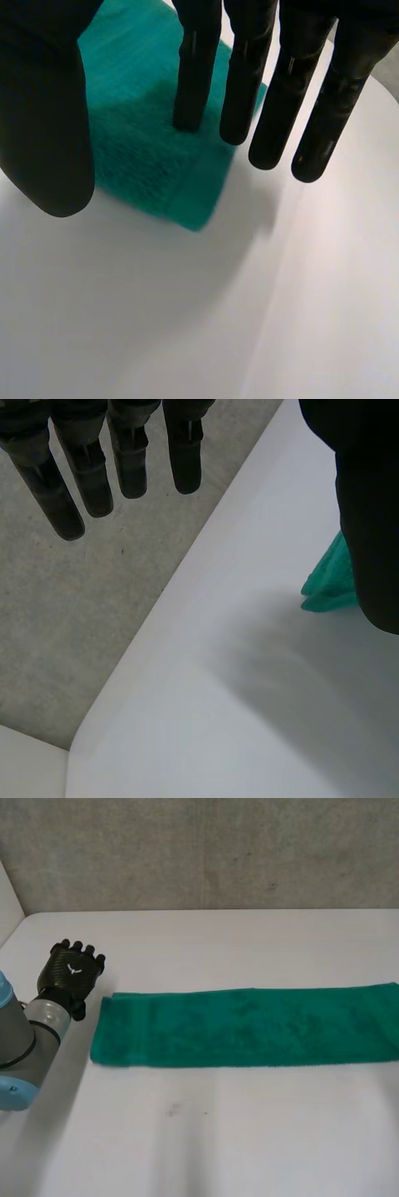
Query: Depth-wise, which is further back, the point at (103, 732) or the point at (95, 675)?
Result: the point at (95, 675)
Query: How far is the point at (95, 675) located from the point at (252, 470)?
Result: 45.4 cm
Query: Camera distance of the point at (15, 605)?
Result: 53.4 cm
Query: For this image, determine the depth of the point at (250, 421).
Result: 62.9 cm
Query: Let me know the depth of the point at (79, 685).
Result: 58.7 cm
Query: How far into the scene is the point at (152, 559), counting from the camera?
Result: 60.1 cm
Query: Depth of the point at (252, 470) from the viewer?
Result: 56.0 cm
